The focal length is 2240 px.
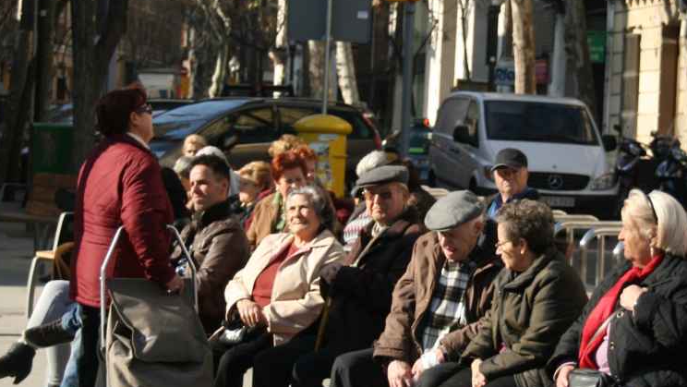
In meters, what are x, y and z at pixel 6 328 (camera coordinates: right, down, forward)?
(-2.47, 0.99, 16.63)

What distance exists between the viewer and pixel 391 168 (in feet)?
34.5

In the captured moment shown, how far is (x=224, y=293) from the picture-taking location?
11111mm

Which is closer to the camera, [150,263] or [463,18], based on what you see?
[150,263]

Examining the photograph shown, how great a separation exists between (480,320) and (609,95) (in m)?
43.5

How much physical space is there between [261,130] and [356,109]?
67.3 inches

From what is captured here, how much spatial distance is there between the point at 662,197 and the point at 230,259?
10.1 ft

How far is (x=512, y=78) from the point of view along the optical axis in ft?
168

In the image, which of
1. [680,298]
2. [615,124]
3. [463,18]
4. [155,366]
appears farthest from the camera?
[463,18]

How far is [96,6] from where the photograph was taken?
26.9m

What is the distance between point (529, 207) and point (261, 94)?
37374 millimetres

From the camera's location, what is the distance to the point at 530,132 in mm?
33102

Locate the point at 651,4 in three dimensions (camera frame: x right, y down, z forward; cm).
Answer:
(677, -417, 4903)

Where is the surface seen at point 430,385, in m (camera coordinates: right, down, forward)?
(0.37, 0.82, 9.62)

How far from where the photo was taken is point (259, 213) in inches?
481

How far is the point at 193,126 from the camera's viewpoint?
28.6m

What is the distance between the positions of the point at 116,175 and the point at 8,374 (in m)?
1.96

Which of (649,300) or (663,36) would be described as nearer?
(649,300)

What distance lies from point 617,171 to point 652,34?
12.1 m

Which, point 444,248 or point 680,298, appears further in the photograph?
point 444,248

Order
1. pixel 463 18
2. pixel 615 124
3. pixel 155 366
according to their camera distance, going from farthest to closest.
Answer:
pixel 463 18 > pixel 615 124 > pixel 155 366

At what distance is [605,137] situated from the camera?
33.1m

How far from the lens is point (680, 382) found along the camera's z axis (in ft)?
27.1
